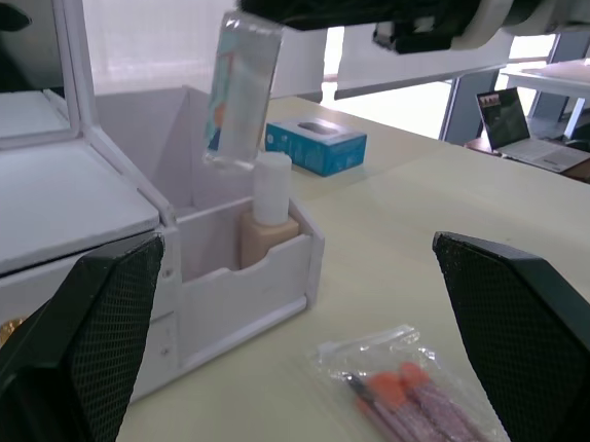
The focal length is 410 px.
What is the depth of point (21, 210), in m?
0.20
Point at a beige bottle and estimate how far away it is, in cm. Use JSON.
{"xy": [267, 225], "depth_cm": 27.6}
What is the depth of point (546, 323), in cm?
6.4
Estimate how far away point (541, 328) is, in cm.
6.5
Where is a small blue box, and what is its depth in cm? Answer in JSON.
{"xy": [322, 147], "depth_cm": 52.7}
